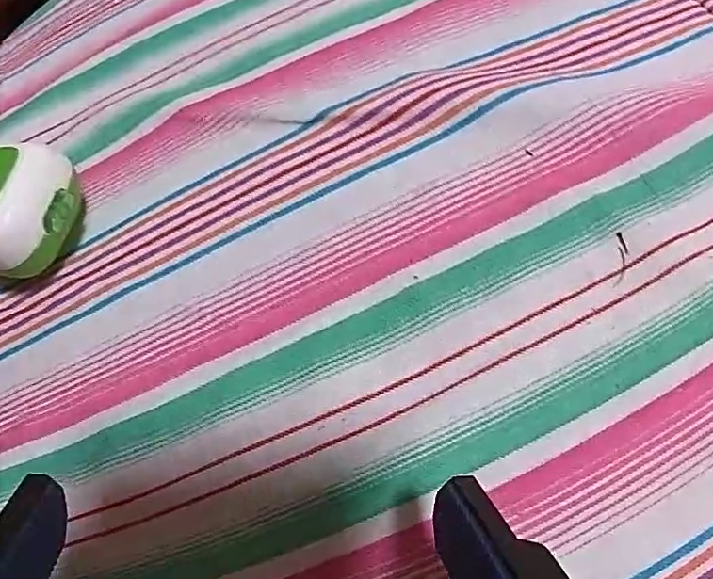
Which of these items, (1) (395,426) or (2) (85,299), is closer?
(1) (395,426)

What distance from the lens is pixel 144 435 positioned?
16.5cm

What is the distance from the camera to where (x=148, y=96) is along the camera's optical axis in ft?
0.772

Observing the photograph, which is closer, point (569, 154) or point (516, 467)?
point (516, 467)

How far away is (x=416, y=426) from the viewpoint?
153 mm

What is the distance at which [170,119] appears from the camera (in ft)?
0.738

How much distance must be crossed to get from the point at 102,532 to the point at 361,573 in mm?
80

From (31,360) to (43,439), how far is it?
3.2 centimetres

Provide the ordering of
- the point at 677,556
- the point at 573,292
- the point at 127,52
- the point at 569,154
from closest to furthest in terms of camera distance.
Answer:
1. the point at 677,556
2. the point at 573,292
3. the point at 569,154
4. the point at 127,52

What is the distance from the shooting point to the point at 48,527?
0.092 meters

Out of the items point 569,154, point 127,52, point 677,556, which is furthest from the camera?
point 127,52

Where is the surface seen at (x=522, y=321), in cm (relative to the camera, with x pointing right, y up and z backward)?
(4.8, -0.9, -16.1)

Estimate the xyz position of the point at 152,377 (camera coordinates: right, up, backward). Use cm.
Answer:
(-6.4, -2.8, -17.4)

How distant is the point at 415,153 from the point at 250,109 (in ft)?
0.231

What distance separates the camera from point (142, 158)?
22.0 cm

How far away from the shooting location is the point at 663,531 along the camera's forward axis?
0.414 feet

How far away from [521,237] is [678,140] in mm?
74

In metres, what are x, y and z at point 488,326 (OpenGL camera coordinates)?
(0.038, -0.010, -0.162)

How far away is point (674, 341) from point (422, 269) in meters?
0.080

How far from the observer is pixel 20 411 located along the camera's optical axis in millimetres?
176

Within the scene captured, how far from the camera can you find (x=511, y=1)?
0.731ft

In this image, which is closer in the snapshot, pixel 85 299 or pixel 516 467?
pixel 516 467
